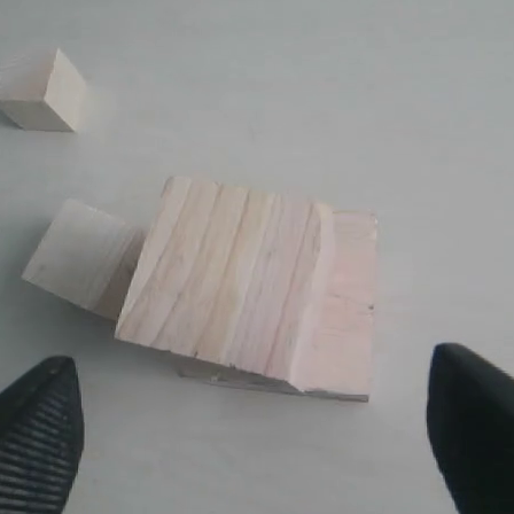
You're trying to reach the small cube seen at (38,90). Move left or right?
Left
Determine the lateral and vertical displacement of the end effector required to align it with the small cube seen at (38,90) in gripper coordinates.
Left: 12.6 centimetres / up: 3.5 centimetres
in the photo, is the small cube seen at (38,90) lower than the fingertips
No
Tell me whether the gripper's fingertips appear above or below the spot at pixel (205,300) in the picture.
Below
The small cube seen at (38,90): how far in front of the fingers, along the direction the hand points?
26.2 centimetres
